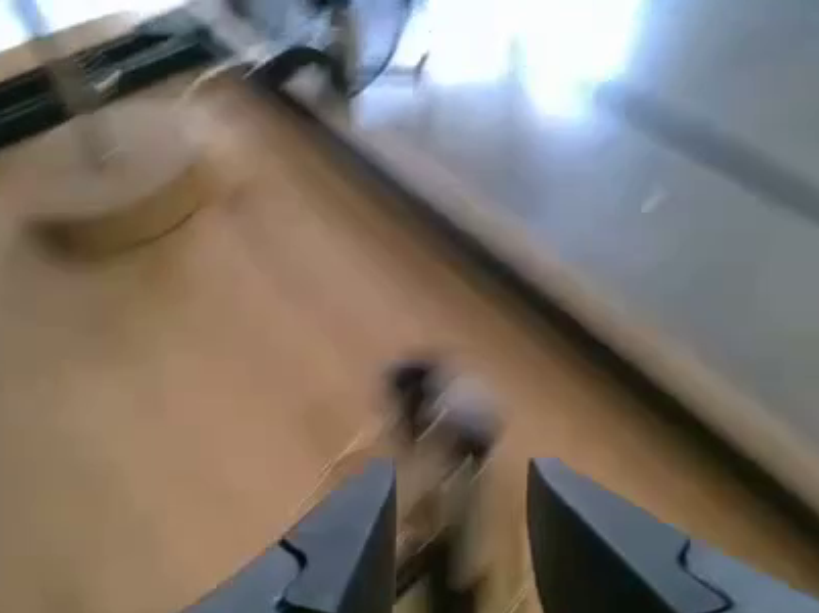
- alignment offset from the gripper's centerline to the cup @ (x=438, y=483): Left by 0.1 cm, down by 5.1 cm
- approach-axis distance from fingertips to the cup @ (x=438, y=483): 8.9 cm
